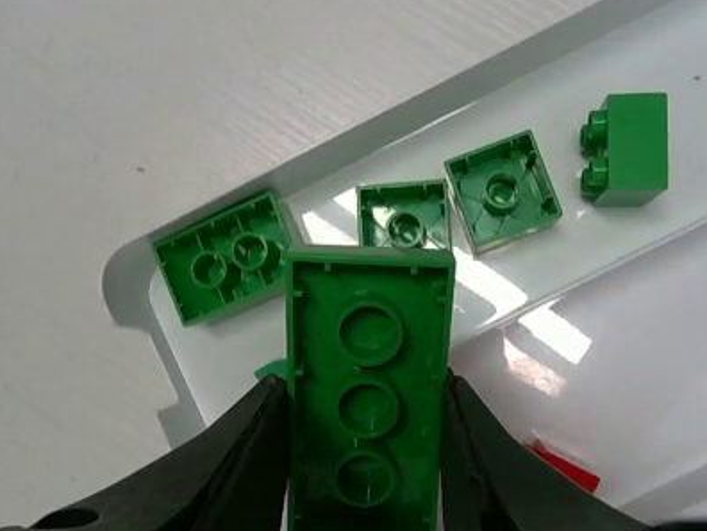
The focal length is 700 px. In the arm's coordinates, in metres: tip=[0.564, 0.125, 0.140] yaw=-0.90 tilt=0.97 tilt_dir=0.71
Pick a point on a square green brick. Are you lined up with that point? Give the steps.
Square green brick: pixel (399, 215)
Spot straight below the gripper: (367, 392)
Gap right in the picture: about 0.001 m
Gap up in the picture: about 0.058 m
Picture right, in the arm's axes = (cos(yaw), sin(yaw)) = (cos(-0.90), sin(-0.90)) = (0.622, -0.783)
Picture up, in the arm's axes = (-sin(yaw), cos(yaw)) = (0.783, 0.622)
Move = gap right * picture right + gap up * picture up = 0.001 * (0.622, -0.783) + 0.058 * (0.783, 0.622) = (0.046, 0.035) m
Target = tip + move = (0.564, 0.125) + (0.046, 0.035) = (0.610, 0.160) m
Length of the move = sqrt(0.046^2 + 0.035^2) = 0.058 m
Lined up (within 0.02 m)? 0.058 >= 0.02, so no
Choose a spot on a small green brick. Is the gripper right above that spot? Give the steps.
Small green brick: pixel (623, 134)
Spot straight below the gripper: (367, 392)
Gap right in the picture: about 0.075 m
Gap up in the picture: about 0.081 m
Picture right, in the arm's axes = (cos(yaw), sin(yaw)) = (cos(-0.90), sin(-0.90)) = (0.622, -0.783)
Picture up, in the arm's axes = (-sin(yaw), cos(yaw)) = (0.783, 0.622)
Move = gap right * picture right + gap up * picture up = 0.075 * (0.622, -0.783) + 0.081 * (0.783, 0.622) = (0.110, -0.008) m
Target = tip + move = (0.564, 0.125) + (0.110, -0.008) = (0.674, 0.117) m
Length of the move = sqrt(0.110^2 + (-0.008)^2) = 0.110 m
Lined up (within 0.02 m)? 0.110 >= 0.02, so no
